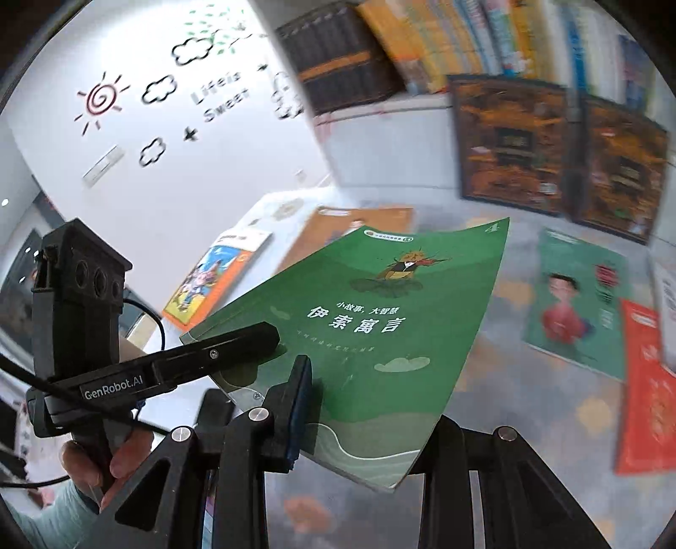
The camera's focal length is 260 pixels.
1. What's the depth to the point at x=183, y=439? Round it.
I'd say 6 centimetres.
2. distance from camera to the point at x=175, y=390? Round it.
Estimated at 38 centimetres.
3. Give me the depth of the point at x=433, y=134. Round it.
Somewhere near 37 centimetres.
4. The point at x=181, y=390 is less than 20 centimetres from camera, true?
No
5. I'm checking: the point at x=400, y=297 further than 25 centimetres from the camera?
No
